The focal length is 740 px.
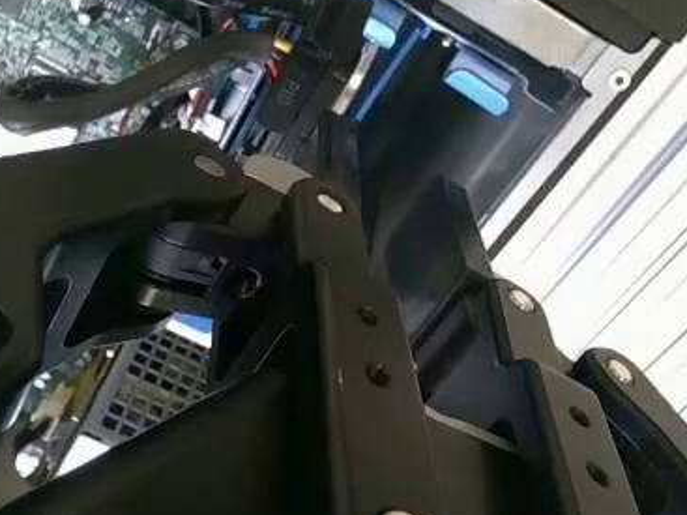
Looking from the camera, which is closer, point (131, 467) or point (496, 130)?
point (131, 467)

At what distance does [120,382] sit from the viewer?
0.270 metres

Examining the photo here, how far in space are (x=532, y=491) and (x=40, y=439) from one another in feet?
1.304

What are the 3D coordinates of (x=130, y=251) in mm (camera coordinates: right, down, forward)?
(-29, -1, 103)

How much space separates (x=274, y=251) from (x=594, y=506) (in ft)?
0.183

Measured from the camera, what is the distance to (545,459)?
0.087 m

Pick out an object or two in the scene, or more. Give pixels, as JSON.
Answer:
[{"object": "black wire", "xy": [120, 90]}]

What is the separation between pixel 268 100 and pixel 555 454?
119 mm

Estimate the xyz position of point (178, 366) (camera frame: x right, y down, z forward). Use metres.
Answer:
(-0.063, 0.041, 0.290)

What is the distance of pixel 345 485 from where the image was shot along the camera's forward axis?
0.225 feet

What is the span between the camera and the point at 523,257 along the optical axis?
395 millimetres

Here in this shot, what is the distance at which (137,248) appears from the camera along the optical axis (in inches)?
4.06

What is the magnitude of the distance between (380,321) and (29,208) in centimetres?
4.4

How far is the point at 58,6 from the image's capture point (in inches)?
12.32

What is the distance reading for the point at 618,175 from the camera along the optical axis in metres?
0.361

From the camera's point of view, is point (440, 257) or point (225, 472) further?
point (440, 257)

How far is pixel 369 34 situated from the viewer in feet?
0.537

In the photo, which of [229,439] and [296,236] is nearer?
[229,439]
